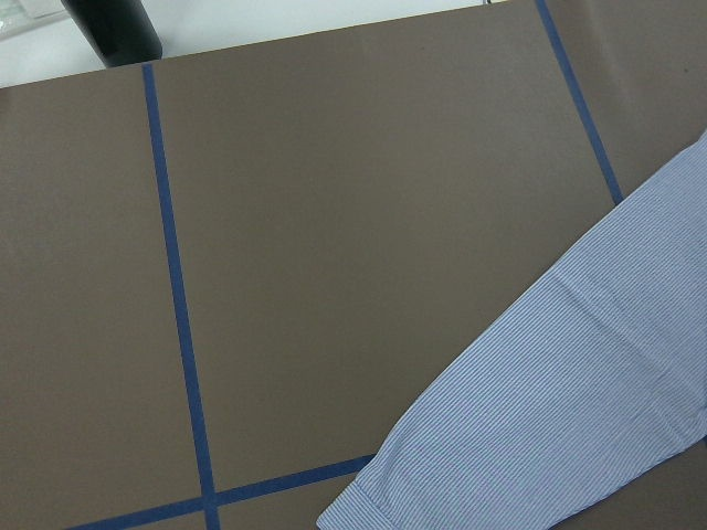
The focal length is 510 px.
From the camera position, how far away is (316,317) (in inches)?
16.97

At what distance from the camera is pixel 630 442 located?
16.18 inches

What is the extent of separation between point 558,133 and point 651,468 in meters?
0.301

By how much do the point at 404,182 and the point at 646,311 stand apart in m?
0.237

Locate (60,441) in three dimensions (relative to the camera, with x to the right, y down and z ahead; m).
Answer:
(-0.229, 0.135, 0.398)

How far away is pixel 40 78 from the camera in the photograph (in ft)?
1.849

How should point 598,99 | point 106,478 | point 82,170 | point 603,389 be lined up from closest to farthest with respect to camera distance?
point 106,478 → point 603,389 → point 82,170 → point 598,99

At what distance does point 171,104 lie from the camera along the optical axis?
48.0 cm

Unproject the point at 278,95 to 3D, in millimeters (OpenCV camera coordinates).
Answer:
(-71, -163, 487)

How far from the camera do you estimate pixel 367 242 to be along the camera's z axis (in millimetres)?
450

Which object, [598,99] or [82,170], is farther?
[598,99]

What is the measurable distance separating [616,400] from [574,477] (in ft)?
0.237

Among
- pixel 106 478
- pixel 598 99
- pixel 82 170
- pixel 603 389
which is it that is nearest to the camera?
pixel 106 478

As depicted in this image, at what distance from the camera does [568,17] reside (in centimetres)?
52.1

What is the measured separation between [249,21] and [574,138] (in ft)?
1.331

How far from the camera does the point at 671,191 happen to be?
0.470 m

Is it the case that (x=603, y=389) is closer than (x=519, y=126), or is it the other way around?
(x=603, y=389)

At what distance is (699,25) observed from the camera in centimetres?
52.5

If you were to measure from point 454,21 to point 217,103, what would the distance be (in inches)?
9.83

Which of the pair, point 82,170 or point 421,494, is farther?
point 82,170

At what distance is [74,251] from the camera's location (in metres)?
0.440

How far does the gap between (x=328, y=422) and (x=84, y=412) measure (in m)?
0.193

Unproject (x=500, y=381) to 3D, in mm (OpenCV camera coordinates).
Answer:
(120, 93, 420)
